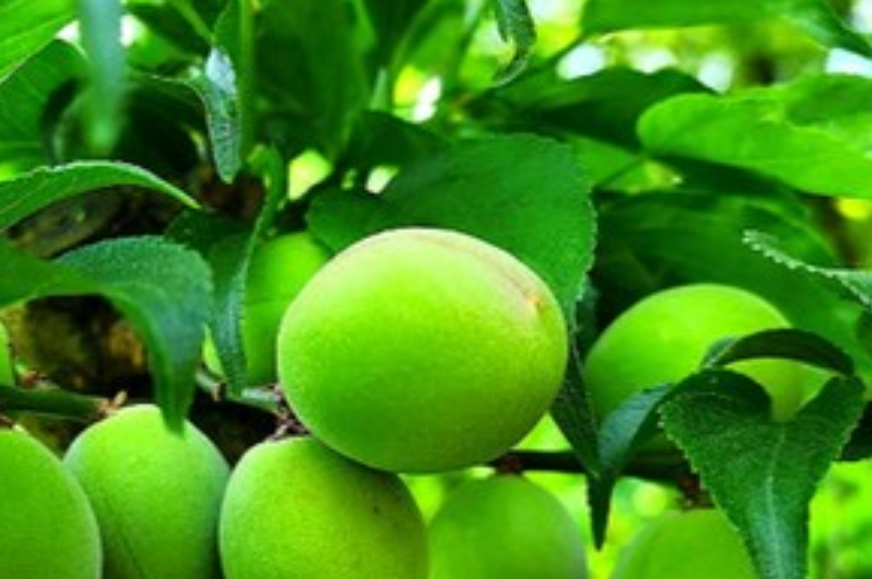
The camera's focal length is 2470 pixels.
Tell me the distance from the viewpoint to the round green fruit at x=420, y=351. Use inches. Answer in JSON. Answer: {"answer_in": 11.7}
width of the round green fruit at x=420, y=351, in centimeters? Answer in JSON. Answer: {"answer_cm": 3.0}
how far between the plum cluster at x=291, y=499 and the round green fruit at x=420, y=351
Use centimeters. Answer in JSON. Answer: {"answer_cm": 3.1}
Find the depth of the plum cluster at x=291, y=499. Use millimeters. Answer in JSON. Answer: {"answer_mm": 317}
